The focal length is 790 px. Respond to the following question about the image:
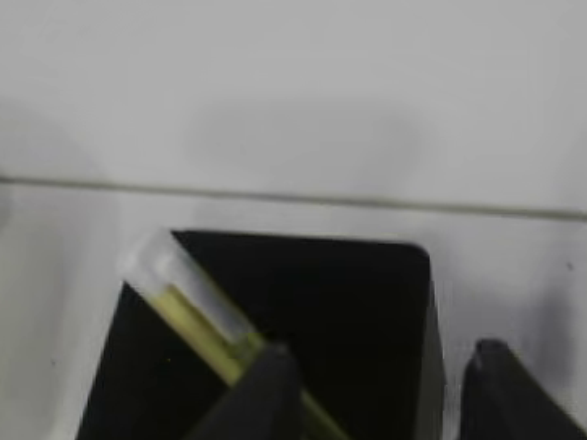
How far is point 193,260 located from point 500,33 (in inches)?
7.92

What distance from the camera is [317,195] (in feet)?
1.056

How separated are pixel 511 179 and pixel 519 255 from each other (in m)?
0.033

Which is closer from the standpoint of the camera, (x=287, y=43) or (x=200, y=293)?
(x=200, y=293)

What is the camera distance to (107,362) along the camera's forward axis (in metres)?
0.192

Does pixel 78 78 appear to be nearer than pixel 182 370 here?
No

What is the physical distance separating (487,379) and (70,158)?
28.7cm

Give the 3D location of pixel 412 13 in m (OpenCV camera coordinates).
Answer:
(0.054, -0.094, 0.357)

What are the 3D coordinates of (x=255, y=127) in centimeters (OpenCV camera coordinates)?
(-1.6, -4.0, 34.4)

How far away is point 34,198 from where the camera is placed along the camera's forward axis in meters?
0.350

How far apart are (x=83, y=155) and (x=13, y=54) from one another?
0.248ft

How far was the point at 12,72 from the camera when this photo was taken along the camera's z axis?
38.9 centimetres

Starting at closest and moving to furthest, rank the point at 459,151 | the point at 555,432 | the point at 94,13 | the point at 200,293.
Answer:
the point at 555,432 → the point at 200,293 → the point at 459,151 → the point at 94,13

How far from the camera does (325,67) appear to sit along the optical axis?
0.352 metres

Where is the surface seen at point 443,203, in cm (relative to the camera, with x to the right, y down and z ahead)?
(5.9, -0.6, 30.8)

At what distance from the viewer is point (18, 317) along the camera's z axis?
0.323 meters

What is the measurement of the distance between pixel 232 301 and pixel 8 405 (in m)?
0.136

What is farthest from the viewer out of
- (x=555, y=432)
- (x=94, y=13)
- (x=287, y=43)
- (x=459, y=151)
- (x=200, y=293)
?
(x=94, y=13)

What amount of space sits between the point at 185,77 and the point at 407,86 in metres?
0.101

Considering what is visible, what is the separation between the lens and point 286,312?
0.217 meters

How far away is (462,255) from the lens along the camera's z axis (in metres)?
0.295

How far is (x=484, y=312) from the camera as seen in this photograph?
0.282 meters

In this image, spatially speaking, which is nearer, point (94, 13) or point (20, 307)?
point (20, 307)
